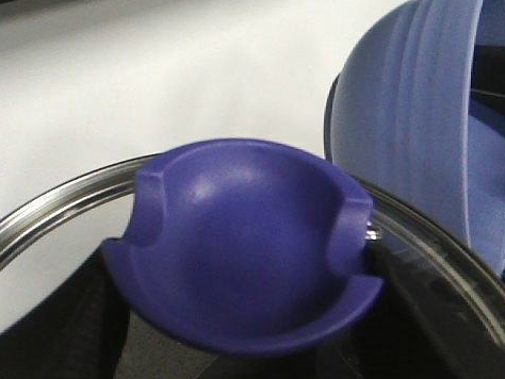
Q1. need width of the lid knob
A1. 5.5 cm

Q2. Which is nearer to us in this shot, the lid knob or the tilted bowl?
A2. the lid knob

